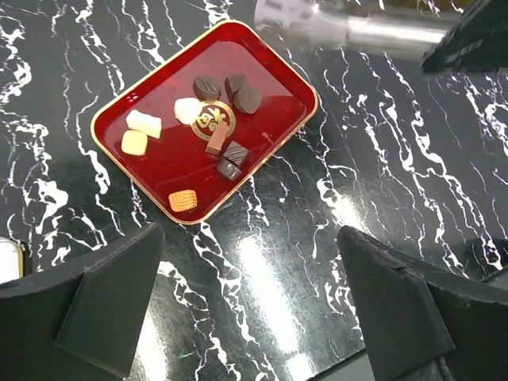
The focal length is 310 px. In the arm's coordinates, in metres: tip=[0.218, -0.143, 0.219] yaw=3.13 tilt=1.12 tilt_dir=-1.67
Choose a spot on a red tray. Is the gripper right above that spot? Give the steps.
Red tray: at (175, 164)
Where the gripper would land: (217, 255)
Offset right in the picture ≈ -0.053 m
Offset up in the picture ≈ 0.101 m
Picture right, in the arm's axes = (cos(yaw), sin(yaw)) = (cos(3.13), sin(3.13)) = (-1.000, 0.012)
Picture up, in the arm's axes = (-sin(yaw), cos(yaw)) = (-0.012, -1.000)
Move = offset right * picture right + offset up * picture up = -0.053 * (-1.000, 0.012) + 0.101 * (-0.012, -1.000) = (0.052, -0.102) m
Target = tip + move = (0.218, -0.143) + (0.052, -0.102) = (0.270, -0.245) m
Length of the move = sqrt(0.052^2 + (-0.102)^2) = 0.114 m
Lined up (within 0.02 m)? 0.114 >= 0.02, so no
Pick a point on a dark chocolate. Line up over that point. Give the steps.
Dark chocolate: at (226, 168)
Where the gripper would land: (217, 255)
Offset right in the picture ≈ 0.004 m
Offset up in the picture ≈ 0.094 m
Picture right, in the arm's axes = (cos(yaw), sin(yaw)) = (cos(3.13), sin(3.13)) = (-1.000, 0.012)
Picture up, in the arm's axes = (-sin(yaw), cos(yaw)) = (-0.012, -1.000)
Move = offset right * picture right + offset up * picture up = 0.004 * (-1.000, 0.012) + 0.094 * (-0.012, -1.000) = (-0.005, -0.094) m
Target = tip + move = (0.218, -0.143) + (-0.005, -0.094) = (0.213, -0.237) m
Length of the move = sqrt((-0.005)^2 + (-0.094)^2) = 0.094 m
Lined up already (within 0.02 m)? 0.094 >= 0.02, so no
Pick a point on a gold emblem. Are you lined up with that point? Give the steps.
Gold emblem: at (216, 111)
Where the gripper would land: (217, 255)
Offset right in the picture ≈ -0.009 m
Offset up in the picture ≈ 0.174 m
Picture right, in the arm's axes = (cos(yaw), sin(yaw)) = (cos(3.13), sin(3.13)) = (-1.000, 0.012)
Picture up, in the arm's axes = (-sin(yaw), cos(yaw)) = (-0.012, -1.000)
Move = offset right * picture right + offset up * picture up = -0.009 * (-1.000, 0.012) + 0.174 * (-0.012, -1.000) = (0.007, -0.174) m
Target = tip + move = (0.218, -0.143) + (0.007, -0.174) = (0.225, -0.317) m
Length of the move = sqrt(0.007^2 + (-0.174)^2) = 0.174 m
Lined up (within 0.02 m)? 0.174 >= 0.02, so no
